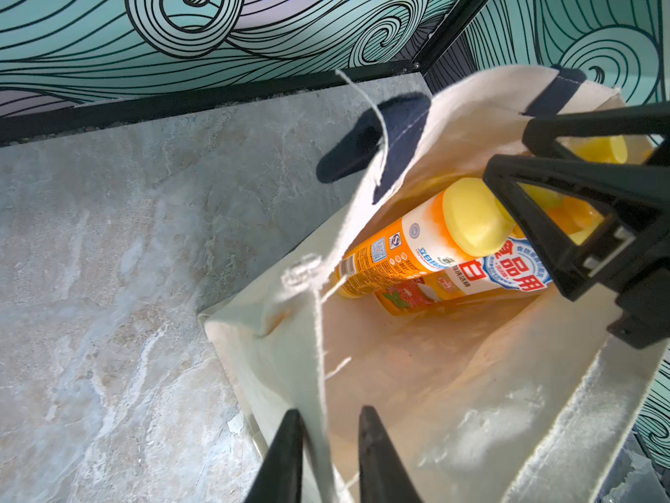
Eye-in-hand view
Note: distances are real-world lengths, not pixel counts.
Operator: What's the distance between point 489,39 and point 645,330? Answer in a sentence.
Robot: That's roughly 57.2 cm.
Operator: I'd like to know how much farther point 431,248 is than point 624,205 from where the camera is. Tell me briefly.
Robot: Approximately 8.9 cm.
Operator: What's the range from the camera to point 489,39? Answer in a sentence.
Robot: The camera is 52.6 cm from point 489,39.
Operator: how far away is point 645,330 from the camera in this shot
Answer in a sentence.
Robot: That's 13.7 cm.
